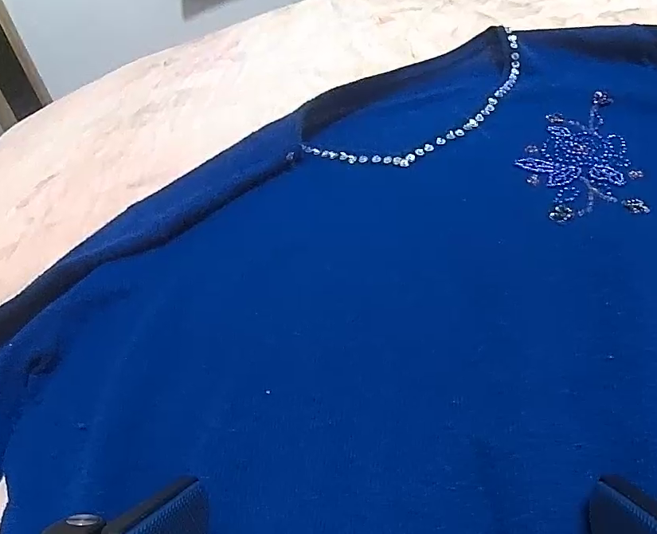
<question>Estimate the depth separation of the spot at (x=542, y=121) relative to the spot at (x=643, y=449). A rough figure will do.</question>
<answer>around 16 cm</answer>
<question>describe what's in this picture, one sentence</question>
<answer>A blue top with a sparkly beaded neckline and a beaded flower design lies spread on a pale pinkish surface, with the gripper's two dark fingers at the bottom edge.</answer>
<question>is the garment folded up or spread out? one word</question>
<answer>Spread</answer>
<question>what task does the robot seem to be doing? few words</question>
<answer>Probably folding or handling clothing</answer>
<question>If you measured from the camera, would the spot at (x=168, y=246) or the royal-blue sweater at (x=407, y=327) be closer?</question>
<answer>the royal-blue sweater at (x=407, y=327)</answer>
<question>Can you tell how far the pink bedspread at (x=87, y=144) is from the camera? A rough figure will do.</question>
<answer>around 54 cm</answer>
